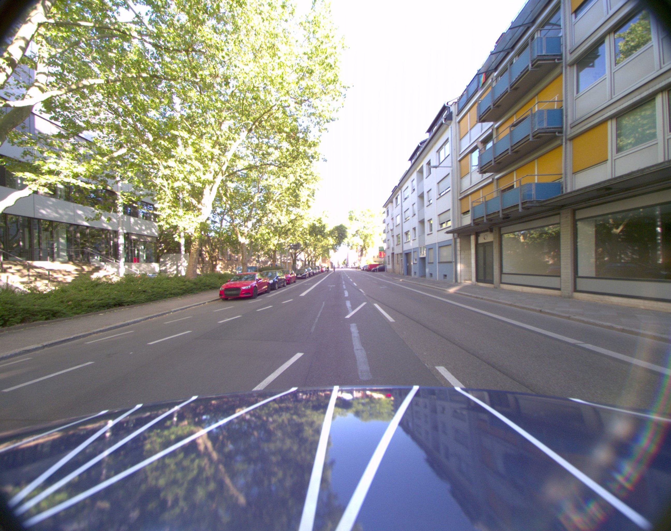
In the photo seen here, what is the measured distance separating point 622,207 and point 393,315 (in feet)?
25.5

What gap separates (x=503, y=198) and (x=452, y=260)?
27.5 feet

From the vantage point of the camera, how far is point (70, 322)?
7514mm

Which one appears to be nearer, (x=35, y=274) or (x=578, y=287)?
(x=578, y=287)

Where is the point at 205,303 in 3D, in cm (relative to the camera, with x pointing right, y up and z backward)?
(-664, -178, -1189)

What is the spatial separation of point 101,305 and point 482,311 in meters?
13.9

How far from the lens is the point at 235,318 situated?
323 inches

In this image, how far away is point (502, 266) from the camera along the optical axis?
498 inches

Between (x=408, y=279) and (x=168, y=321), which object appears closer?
(x=168, y=321)

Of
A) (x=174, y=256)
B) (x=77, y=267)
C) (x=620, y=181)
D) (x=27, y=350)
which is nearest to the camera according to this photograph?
(x=27, y=350)

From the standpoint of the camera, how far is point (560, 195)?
8973 millimetres

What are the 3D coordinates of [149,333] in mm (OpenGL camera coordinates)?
(-5354, -1857, -6744)

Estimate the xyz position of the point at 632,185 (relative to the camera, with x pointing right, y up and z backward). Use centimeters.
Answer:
(788, 221, -629)

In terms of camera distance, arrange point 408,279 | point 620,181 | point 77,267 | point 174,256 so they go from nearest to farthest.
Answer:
1. point 620,181
2. point 77,267
3. point 408,279
4. point 174,256

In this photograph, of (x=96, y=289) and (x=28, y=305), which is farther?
(x=96, y=289)

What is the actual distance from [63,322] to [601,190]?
16.8 m

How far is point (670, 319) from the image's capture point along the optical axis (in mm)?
6178

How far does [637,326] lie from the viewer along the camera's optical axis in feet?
18.6

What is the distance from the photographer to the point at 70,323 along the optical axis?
24.7ft

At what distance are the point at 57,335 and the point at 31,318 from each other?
120 centimetres

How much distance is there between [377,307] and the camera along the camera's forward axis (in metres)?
9.42

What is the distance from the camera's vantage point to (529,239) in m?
12.7

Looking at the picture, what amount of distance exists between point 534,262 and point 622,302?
592 centimetres
